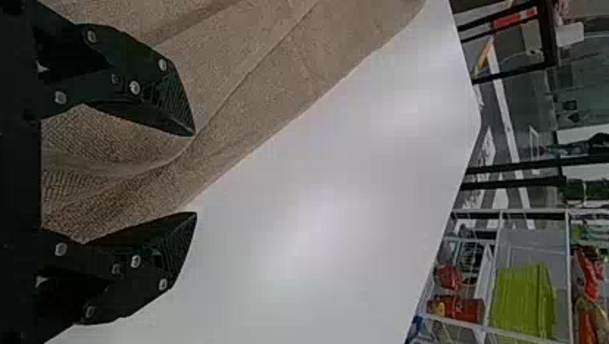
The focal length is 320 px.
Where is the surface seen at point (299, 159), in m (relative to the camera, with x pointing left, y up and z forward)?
(0.005, 0.013, 0.347)

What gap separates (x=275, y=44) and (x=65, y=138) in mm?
203

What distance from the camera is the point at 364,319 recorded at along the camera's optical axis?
1.342 ft

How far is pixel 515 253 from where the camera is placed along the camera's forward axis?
1.891m

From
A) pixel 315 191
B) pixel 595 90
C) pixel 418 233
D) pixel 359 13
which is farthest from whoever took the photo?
pixel 595 90

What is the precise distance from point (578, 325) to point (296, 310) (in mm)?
1373

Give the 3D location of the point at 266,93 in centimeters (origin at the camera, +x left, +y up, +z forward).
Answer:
(3.5, 7.4, 30.2)

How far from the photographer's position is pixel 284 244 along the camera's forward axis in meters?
0.321

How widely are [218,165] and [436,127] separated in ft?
1.731

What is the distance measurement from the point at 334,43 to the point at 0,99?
0.353 metres

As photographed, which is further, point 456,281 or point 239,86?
point 456,281

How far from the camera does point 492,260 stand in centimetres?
201.9

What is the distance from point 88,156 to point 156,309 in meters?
0.115

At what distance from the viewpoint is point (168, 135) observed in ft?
0.753

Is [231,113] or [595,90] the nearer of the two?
[231,113]

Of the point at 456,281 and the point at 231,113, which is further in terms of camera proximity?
the point at 456,281

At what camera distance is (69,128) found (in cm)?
18.6

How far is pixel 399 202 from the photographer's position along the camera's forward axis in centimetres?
50.6

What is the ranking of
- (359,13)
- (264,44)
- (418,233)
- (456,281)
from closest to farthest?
(264,44)
(359,13)
(418,233)
(456,281)

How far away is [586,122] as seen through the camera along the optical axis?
935.2cm

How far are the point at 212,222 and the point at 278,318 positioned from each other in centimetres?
12.0

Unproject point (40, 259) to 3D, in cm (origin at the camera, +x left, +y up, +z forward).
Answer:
(8.3, -2.8, 10.1)

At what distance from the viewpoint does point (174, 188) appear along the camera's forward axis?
0.230 meters
